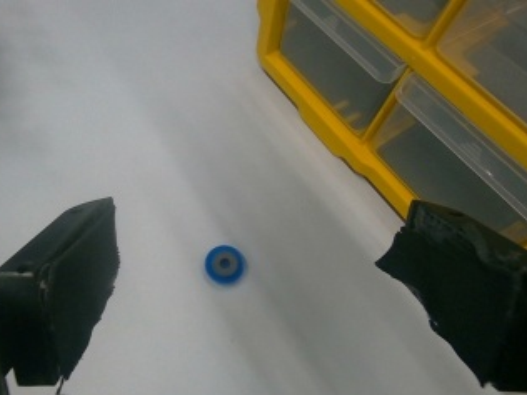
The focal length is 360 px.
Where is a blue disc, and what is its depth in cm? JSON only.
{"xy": [225, 262], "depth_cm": 26.9}
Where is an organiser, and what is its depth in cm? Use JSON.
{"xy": [361, 84], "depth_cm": 26.4}
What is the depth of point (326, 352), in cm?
24.7
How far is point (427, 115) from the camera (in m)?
0.217
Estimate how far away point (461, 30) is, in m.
0.189
